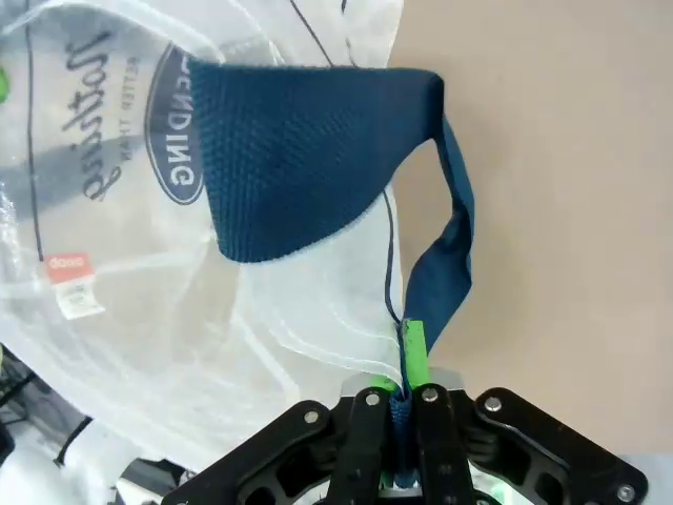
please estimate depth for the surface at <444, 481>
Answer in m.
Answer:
0.066 m
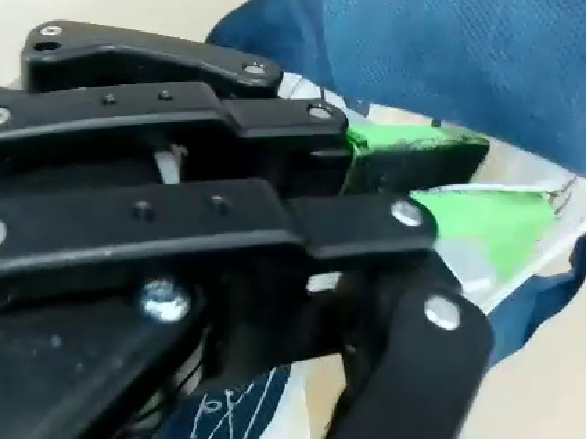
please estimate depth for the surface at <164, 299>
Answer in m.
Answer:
0.069 m
